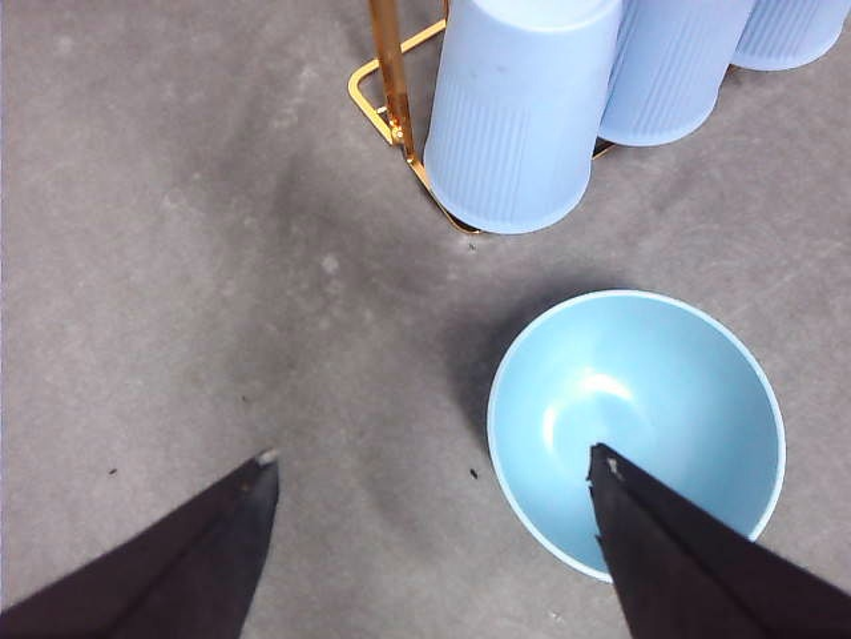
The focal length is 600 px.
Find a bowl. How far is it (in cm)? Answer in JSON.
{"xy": [633, 372], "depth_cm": 30.1}
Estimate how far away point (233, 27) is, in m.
0.396
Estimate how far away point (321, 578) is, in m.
0.295
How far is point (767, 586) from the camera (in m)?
0.074
